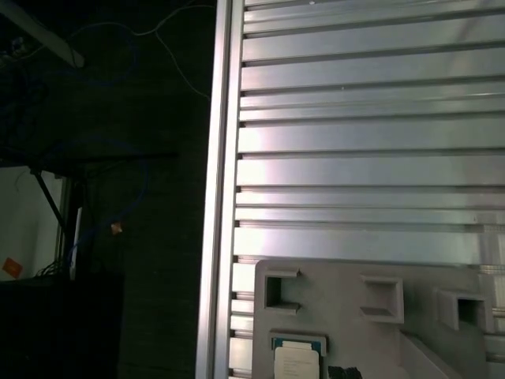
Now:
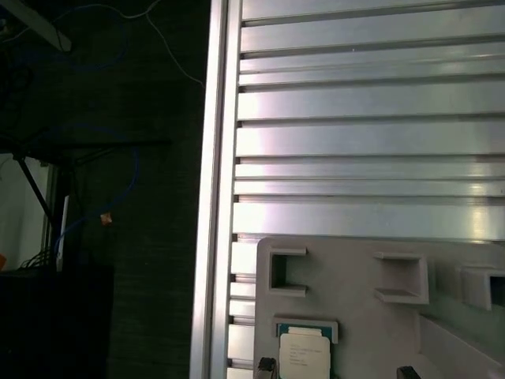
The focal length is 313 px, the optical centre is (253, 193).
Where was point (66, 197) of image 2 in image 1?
[79, 208]
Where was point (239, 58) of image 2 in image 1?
[240, 96]
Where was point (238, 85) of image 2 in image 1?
[239, 120]
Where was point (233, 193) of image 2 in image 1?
[234, 218]
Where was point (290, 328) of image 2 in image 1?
[284, 342]
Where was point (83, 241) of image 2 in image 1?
[94, 250]
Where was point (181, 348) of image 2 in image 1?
[187, 355]
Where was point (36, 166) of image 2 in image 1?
[51, 178]
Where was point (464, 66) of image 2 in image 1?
[443, 104]
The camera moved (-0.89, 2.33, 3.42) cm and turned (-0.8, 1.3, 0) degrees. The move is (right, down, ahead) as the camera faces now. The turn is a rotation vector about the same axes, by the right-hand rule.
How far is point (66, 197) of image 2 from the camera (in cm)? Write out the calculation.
In image 1: (79, 208)
Lens distortion: small
Corrected for the turn = (79, 208) rotated by (0.8, -1.3, 0) degrees = (70, 204)
Shift in y = 204 - 197 = 7 px, too small to triangulate
Depth ~ 110.6 cm
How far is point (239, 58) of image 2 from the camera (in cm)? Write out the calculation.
In image 1: (240, 96)
Lens distortion: small
Corrected for the turn = (240, 96) rotated by (0.8, -1.3, 0) degrees = (233, 91)
Shift in y = 91 - 58 = 33 px
Pixels from centre = 91 - 193 = -102 px
Depth = (focal length * move down - pixels from centre * move ahead) / shift = (313 * 2.33 - (-102) * 3.42) / 33 = (729.29 - (-348.84)) / 33 = 1078.13 / 33 = 32.7 cm
